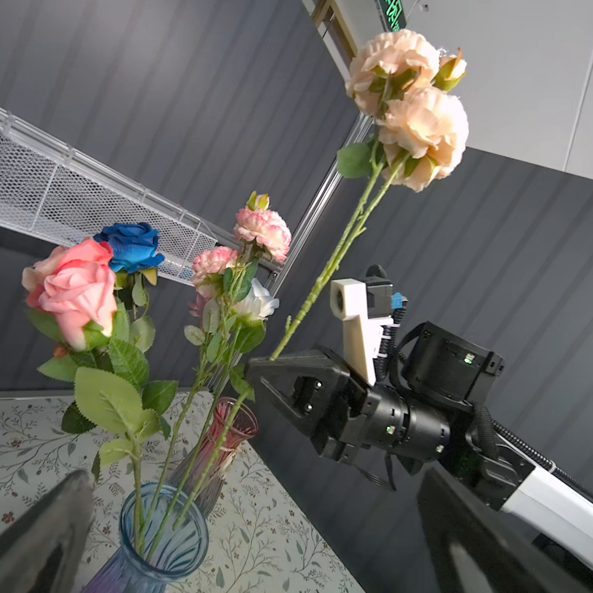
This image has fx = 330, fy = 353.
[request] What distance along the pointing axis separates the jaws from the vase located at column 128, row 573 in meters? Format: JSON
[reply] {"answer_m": 0.120}
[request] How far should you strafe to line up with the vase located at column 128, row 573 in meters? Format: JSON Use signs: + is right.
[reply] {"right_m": -0.124}
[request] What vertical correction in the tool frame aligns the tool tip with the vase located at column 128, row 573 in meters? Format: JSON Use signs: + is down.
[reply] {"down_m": 0.290}
